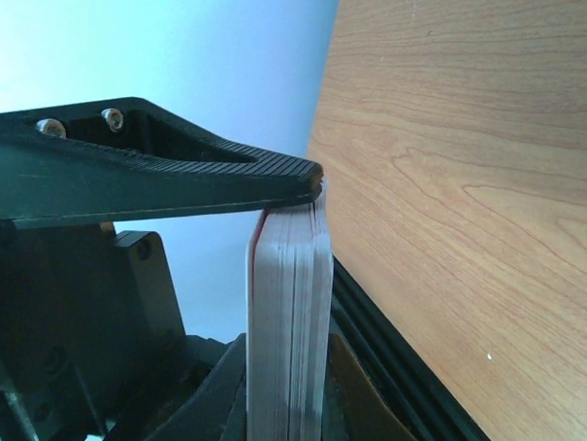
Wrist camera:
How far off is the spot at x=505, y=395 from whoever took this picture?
206 millimeters
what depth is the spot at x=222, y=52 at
466 millimeters
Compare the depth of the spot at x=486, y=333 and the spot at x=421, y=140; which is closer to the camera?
the spot at x=486, y=333
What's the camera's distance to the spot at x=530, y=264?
197 millimeters
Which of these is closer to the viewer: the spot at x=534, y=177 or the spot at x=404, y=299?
the spot at x=534, y=177
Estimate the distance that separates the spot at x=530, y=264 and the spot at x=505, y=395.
73 millimeters
